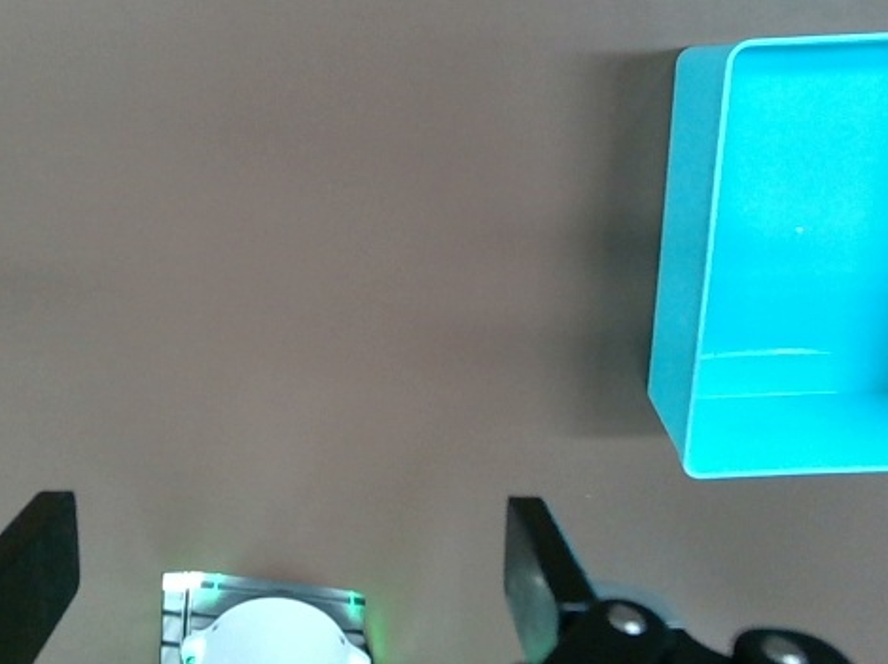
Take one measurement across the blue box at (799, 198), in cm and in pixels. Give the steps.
True size: about 32.7 cm
Opposite edges: (799, 38), (799, 471)
Apparent size = 471 - 38 = 433 px
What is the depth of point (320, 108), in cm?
57.1
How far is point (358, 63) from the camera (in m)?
0.560
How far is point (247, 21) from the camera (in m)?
0.552
